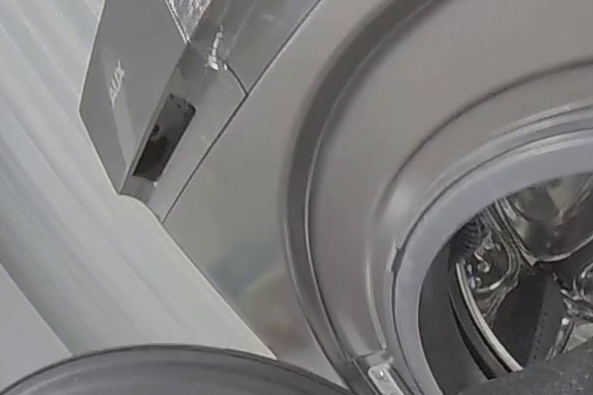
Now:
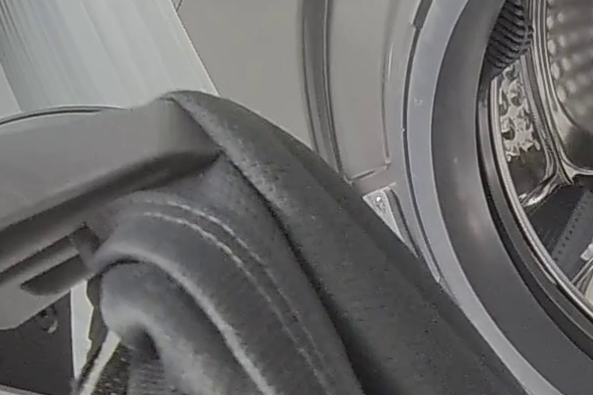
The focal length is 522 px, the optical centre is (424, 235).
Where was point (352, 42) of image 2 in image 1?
[338, 268]
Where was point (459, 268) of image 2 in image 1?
out of view
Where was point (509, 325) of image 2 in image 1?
out of view
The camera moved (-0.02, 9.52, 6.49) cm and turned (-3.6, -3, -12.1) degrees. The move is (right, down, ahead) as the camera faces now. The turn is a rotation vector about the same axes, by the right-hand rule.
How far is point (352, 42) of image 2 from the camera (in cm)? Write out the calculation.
Same point in image 1: (338, 268)
Lens distortion: too large to triangulate
Depth by eye ≈ 27.3 cm
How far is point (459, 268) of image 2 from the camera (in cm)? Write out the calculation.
Same point in image 1: out of view, so can't triangulate
Depth by eye ≈ 30.2 cm
